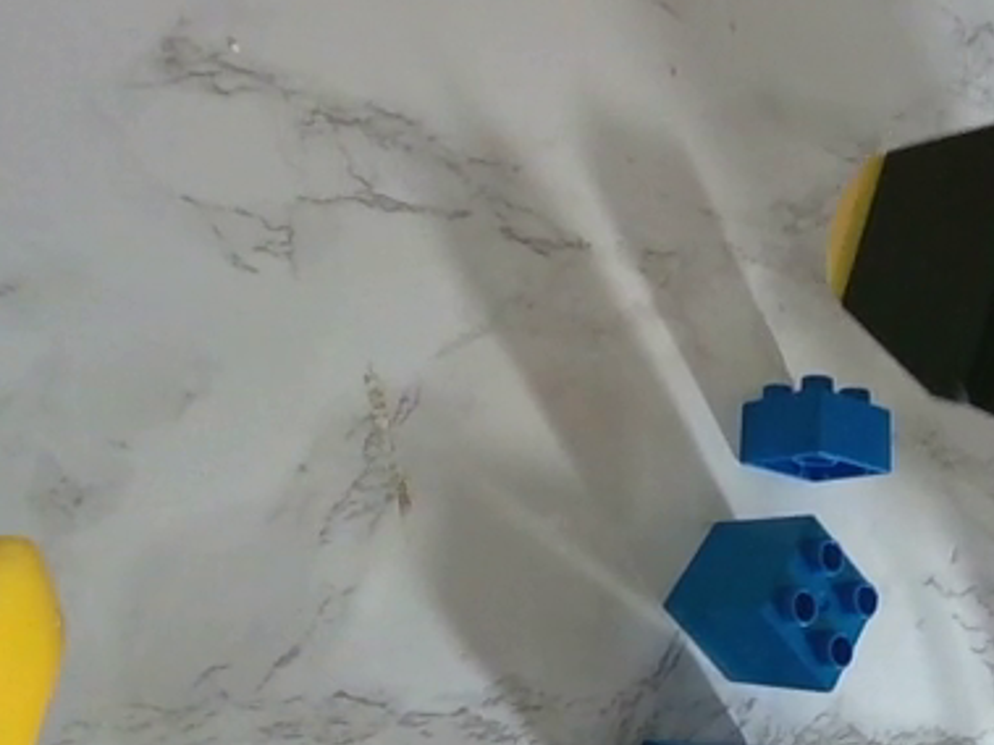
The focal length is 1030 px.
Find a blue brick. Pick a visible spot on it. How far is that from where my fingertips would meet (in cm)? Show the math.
Where the fingertips would meet: at (570, 599), depth ≈ 9.5 cm
Blue brick: at (816, 434), depth ≈ 28.8 cm
Forward = object depth − fingertip depth = 28.8 − 9.5 = 19.3 cm
Right of the fingertips ≈ 7.1 cm
Down from the fingertips ≈ 1.4 cm
Distance = √(forward² + right² + down²) = √(19.3² + 7.1² + 1.4²) = 20.6 cm
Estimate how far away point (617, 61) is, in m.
0.320
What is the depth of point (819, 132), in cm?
36.8
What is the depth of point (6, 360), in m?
0.206
